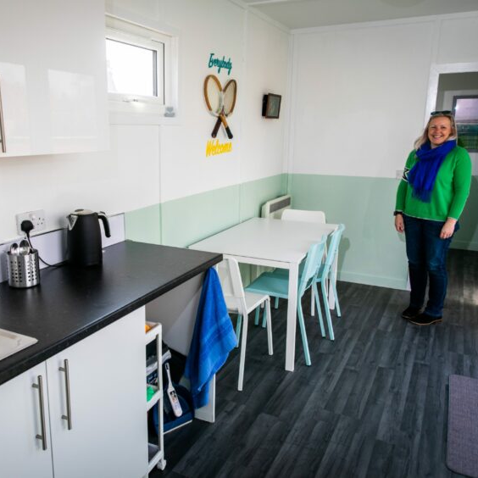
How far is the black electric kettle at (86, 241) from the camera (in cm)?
205.9
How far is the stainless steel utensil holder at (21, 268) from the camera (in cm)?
180.6
